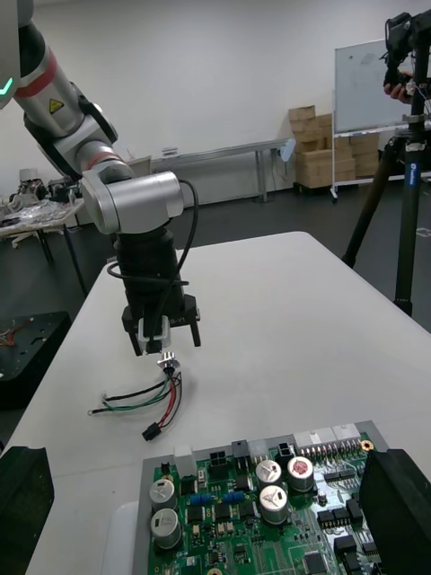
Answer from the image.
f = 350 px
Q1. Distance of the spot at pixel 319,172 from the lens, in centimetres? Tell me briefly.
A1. Along the camera's viewing axis, the spot at pixel 319,172 is 476.2 centimetres out.

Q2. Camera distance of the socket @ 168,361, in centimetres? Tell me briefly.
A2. From the viewpoint of this photo, the socket @ 168,361 is 61.1 centimetres away.

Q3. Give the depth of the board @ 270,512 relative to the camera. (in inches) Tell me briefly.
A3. Relative to the camera, the board @ 270,512 sits at a depth of 8.7 inches.

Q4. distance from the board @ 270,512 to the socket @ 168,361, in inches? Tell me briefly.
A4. From the board @ 270,512 to the socket @ 168,361 it is 16.0 inches.

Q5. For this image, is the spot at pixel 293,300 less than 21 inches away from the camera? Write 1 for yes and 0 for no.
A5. 0

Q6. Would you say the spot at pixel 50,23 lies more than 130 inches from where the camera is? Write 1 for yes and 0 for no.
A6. 1

